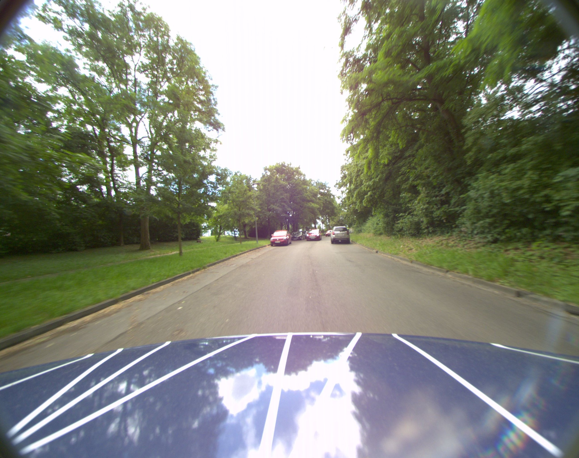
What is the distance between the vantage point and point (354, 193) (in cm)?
2044

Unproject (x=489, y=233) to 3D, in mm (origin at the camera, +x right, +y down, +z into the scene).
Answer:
(6679, 75, 6819)

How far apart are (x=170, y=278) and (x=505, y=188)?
32.6 feet

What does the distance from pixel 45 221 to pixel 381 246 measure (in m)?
19.4

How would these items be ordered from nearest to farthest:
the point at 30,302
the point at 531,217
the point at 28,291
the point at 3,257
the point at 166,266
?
1. the point at 30,302
2. the point at 28,291
3. the point at 531,217
4. the point at 166,266
5. the point at 3,257

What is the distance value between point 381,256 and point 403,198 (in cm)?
483

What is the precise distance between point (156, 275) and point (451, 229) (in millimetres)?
12506

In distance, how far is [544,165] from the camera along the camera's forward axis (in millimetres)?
5152

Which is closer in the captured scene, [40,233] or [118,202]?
[40,233]

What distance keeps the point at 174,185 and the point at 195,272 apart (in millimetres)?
5054

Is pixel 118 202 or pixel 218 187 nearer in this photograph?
pixel 218 187

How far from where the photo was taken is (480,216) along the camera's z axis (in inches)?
269

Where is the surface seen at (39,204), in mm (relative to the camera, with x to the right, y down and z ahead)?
(-12716, -1359, 10312)

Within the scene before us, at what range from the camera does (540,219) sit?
5.70m

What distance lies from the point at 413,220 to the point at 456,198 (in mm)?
3447

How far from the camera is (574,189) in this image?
14.2 feet

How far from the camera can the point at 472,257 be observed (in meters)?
6.47

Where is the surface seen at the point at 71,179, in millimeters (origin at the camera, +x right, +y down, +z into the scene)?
(-5023, -1186, 4655)

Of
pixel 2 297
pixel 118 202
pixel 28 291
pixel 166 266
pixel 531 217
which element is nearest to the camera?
pixel 2 297

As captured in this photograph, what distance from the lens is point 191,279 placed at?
7.25 metres

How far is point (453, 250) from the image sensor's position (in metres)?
7.95

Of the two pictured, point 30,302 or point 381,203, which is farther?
point 381,203

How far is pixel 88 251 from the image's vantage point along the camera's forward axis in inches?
558
